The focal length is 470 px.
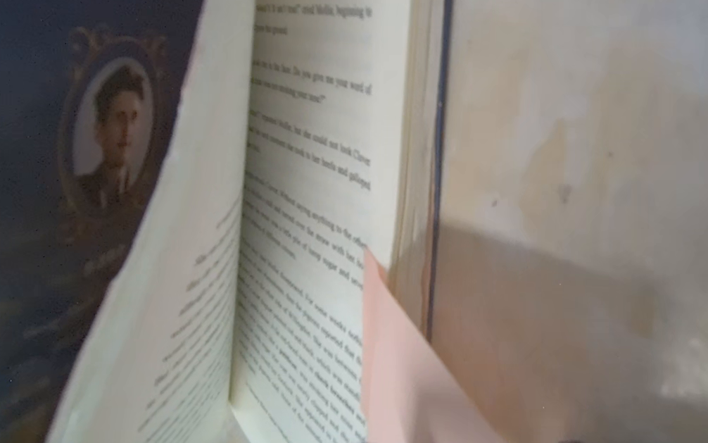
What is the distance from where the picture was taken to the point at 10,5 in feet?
0.319

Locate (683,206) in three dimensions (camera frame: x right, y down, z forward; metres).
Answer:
(0.053, -0.002, 0.066)

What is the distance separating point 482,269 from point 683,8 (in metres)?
0.065

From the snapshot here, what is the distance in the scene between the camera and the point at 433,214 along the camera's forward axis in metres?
0.116

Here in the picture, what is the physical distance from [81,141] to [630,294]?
116mm

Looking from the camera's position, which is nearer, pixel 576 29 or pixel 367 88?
pixel 576 29

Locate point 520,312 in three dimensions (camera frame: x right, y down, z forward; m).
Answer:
(0.037, 0.019, 0.099)

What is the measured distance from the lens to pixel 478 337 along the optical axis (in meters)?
0.112

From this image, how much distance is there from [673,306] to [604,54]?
0.137ft

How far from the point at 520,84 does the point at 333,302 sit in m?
0.081

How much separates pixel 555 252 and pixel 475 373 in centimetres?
4.1

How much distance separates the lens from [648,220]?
71 millimetres

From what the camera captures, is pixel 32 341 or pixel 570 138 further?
pixel 32 341

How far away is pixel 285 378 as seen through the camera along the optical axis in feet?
0.591

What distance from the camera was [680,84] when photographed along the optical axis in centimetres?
6.3

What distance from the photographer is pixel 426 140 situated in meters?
0.109

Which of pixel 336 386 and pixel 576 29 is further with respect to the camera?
pixel 336 386

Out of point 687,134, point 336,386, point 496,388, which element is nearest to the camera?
point 687,134

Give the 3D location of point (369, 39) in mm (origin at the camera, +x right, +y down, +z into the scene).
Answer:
(5, -40, 110)

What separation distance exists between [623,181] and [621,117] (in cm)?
1.0

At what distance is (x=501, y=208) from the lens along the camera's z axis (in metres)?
0.099

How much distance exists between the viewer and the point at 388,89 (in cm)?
10.8

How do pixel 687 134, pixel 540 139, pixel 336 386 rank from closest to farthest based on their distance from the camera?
1. pixel 687 134
2. pixel 540 139
3. pixel 336 386
